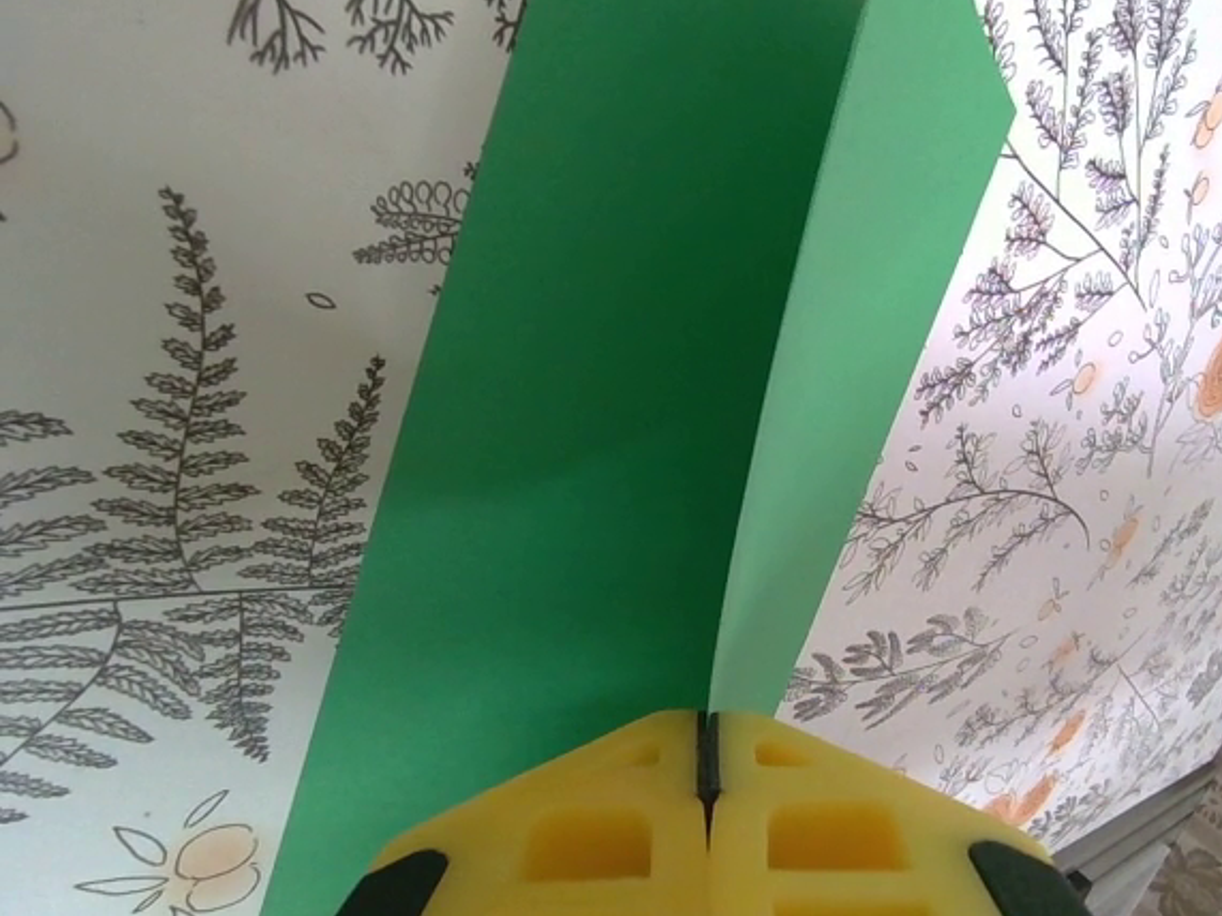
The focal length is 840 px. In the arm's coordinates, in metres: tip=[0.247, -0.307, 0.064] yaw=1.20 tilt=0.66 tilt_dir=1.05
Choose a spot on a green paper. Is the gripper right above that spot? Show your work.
Green paper: pixel (925, 112)
Where the gripper would land: (513, 548)
Error right in the picture: about 0.076 m
Error up in the picture: about 0.054 m
Picture right, in the arm's axes = (cos(yaw), sin(yaw)) = (cos(1.20), sin(1.20)) = (0.362, 0.932)
Picture up, in the arm's axes = (-sin(yaw), cos(yaw)) = (-0.932, 0.362)
Move = error right * picture right + error up * picture up = 0.076 * (0.362, 0.932) + 0.054 * (-0.932, 0.362) = (-0.023, 0.090) m
Target = tip + move = (0.247, -0.307) + (-0.023, 0.090) = (0.224, -0.217) m
Distance to move = sqrt((-0.023)^2 + 0.090^2) = 0.093 m
Lined up (within 0.02 m)? 0.093 >= 0.02, so no
